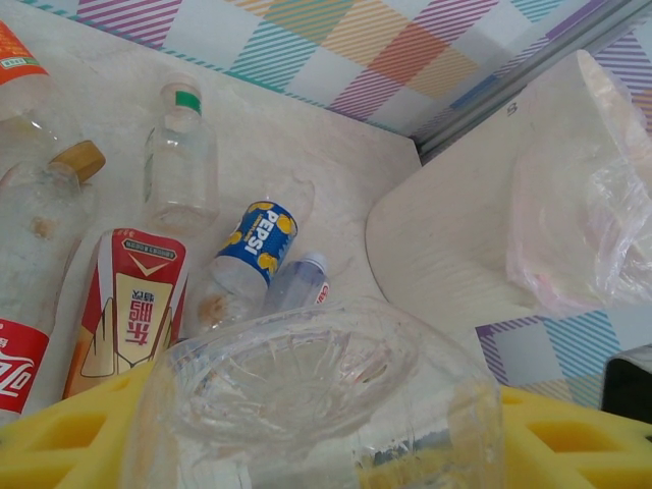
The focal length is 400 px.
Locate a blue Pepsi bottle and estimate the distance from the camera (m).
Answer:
(252,245), 0.356 m

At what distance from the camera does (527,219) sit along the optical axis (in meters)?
0.36

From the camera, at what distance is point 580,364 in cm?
58.7

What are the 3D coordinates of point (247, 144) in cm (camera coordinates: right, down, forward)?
(-8.8, -12.2, 48.1)

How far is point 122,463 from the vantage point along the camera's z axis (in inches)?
2.29

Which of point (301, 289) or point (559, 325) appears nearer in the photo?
point (301, 289)

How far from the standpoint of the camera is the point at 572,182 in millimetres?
333

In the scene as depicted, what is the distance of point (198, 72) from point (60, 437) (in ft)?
1.60

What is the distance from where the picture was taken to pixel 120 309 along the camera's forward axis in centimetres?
26.2

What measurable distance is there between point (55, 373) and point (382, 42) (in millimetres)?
523

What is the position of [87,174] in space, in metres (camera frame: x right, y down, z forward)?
(-0.189, -0.058, 0.322)

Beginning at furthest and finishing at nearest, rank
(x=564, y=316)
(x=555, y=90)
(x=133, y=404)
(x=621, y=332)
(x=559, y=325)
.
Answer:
(x=559, y=325)
(x=621, y=332)
(x=564, y=316)
(x=555, y=90)
(x=133, y=404)

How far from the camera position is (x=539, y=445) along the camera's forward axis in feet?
0.20

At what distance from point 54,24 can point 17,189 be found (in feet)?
0.61

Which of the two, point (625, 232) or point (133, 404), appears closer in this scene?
point (133, 404)

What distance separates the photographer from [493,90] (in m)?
0.68

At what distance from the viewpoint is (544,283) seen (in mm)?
378

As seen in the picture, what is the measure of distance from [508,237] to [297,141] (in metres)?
0.30

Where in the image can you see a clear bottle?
(306, 382)
